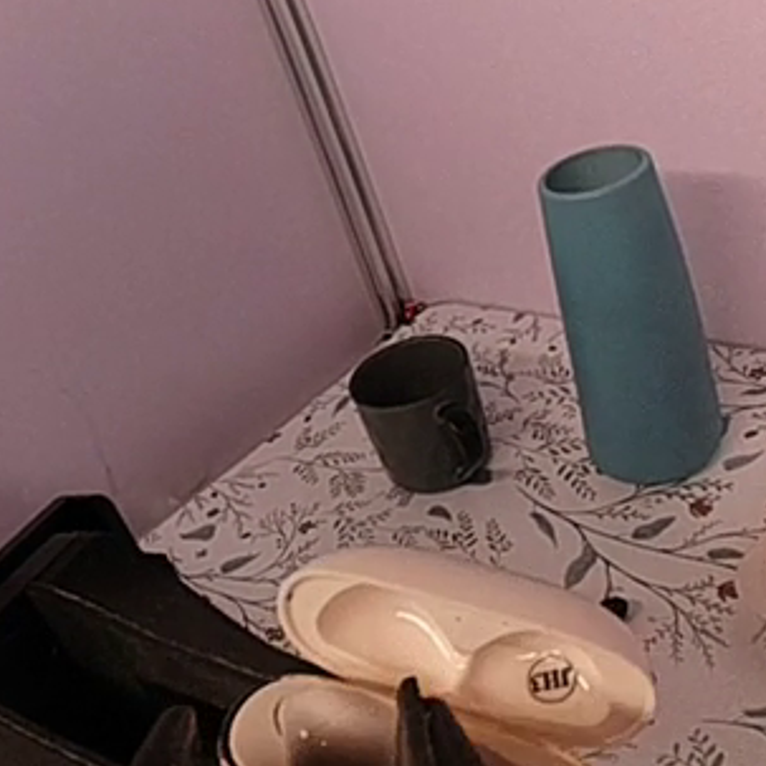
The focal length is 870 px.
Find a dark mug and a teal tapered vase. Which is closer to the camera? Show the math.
Dark mug: pixel (415, 425), depth ≈ 58.6 cm
Teal tapered vase: pixel (633, 327), depth ≈ 48.5 cm
Comparison: 48.5 < 58.6
Closer: teal tapered vase
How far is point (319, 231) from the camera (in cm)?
87.8
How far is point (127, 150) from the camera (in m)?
0.738
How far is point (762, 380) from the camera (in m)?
0.578
